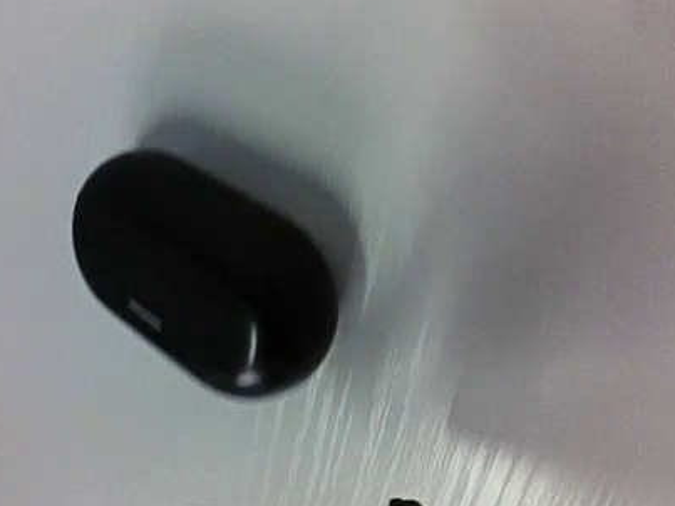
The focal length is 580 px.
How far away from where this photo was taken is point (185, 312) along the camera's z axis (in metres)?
0.10

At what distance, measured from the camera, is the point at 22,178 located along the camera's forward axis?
0.16 metres

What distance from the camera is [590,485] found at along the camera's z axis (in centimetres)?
9.8

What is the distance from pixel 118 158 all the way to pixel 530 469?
10.6 cm

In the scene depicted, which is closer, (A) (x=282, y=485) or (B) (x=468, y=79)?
(B) (x=468, y=79)

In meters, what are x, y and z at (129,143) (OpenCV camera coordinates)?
(-0.052, -0.027, 0.135)

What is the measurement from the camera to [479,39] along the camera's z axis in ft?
0.30

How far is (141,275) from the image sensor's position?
0.360 feet

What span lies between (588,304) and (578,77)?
0.123 ft

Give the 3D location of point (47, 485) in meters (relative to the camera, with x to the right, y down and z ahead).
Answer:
(-0.119, 0.098, 0.206)

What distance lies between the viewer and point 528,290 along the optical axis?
3.80 inches

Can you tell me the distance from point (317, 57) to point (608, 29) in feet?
0.18

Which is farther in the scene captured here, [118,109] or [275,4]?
[118,109]

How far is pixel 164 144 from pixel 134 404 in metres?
0.08

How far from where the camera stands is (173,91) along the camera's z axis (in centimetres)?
12.4

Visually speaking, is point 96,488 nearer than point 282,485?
No

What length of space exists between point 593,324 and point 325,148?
59mm

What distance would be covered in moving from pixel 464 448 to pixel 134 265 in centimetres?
7.6

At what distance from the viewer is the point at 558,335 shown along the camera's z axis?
95mm

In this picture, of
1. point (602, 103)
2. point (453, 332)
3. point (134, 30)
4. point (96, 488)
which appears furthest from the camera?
point (96, 488)

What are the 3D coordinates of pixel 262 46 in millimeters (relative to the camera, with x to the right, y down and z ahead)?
(-15, -42, 111)

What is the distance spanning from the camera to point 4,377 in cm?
20.2

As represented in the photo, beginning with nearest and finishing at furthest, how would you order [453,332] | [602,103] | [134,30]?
[602,103] → [453,332] → [134,30]
